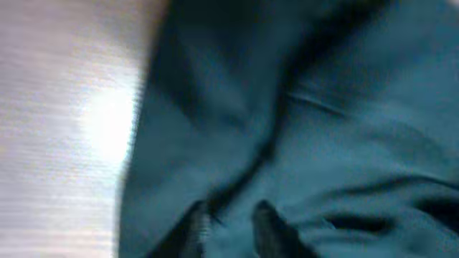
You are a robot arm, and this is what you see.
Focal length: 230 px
how far do I still have to push forward to be even with the dark fabric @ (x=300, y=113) approximately 5.6 centimetres
Should the jaws be shifted right to match up with the dark fabric? Answer yes or no. yes
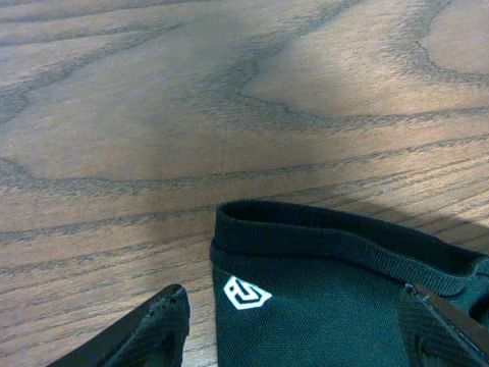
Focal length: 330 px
how far do I still have to push forward to be even with the dark fabric @ (x=334, y=261) approximately 3.8 centimetres
Should the jaws be shifted right to match up with the dark fabric @ (x=334, y=261)? Answer yes or no. yes
